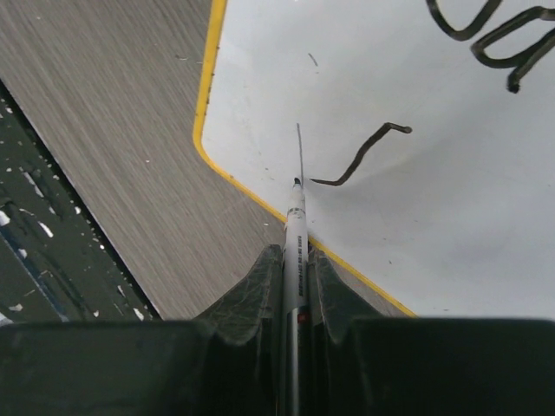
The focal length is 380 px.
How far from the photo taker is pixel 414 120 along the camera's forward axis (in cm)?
13.0

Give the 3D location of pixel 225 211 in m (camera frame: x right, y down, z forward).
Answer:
(-0.036, 0.002, 0.266)

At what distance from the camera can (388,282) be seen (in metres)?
0.227

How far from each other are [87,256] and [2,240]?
0.210 ft

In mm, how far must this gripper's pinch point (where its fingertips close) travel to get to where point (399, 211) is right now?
57

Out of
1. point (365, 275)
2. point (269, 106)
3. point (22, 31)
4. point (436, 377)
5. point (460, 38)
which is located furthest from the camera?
point (22, 31)

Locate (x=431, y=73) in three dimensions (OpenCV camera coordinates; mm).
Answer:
(48, -42, 114)

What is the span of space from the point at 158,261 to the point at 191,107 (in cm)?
11.2

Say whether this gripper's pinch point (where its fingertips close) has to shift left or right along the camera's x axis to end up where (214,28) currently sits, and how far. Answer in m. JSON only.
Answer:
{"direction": "left", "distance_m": 0.032}

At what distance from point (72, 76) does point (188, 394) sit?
11.05 inches

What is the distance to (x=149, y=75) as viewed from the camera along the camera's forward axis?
25.7 cm

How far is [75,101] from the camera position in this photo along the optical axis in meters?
0.266

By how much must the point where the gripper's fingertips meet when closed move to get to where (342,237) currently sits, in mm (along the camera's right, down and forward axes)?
(30, -3, 67)

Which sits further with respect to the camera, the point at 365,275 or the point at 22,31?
the point at 22,31

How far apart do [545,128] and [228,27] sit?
0.114 m

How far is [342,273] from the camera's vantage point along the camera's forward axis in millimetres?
263

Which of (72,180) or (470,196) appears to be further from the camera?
(72,180)

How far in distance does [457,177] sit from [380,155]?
3.1 centimetres

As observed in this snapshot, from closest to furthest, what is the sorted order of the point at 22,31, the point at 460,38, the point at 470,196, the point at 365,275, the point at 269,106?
the point at 460,38 < the point at 470,196 < the point at 269,106 < the point at 365,275 < the point at 22,31

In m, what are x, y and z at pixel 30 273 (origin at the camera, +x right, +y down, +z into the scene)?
(-0.184, 0.049, 0.291)

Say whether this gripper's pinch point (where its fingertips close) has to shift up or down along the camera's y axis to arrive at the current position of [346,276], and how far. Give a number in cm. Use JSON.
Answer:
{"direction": "down", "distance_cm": 2.9}

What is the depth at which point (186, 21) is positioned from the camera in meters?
0.247

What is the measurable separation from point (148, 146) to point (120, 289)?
0.361 ft

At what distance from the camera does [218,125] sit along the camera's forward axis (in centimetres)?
19.7

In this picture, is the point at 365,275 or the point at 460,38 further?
the point at 365,275

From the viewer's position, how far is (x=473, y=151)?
12.5 cm

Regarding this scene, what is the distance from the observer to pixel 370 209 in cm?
18.2
